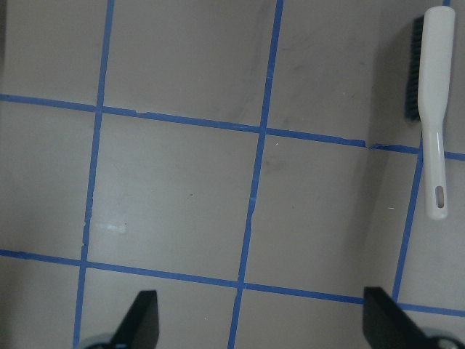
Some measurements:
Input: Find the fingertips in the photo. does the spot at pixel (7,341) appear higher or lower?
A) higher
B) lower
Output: B)
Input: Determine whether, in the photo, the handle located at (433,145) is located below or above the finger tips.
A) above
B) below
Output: A)
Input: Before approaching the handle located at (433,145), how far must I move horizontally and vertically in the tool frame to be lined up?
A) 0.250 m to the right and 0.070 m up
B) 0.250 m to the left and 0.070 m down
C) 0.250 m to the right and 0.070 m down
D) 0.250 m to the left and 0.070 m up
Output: A)
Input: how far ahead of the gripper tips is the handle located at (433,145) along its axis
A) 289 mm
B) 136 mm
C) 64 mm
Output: A)
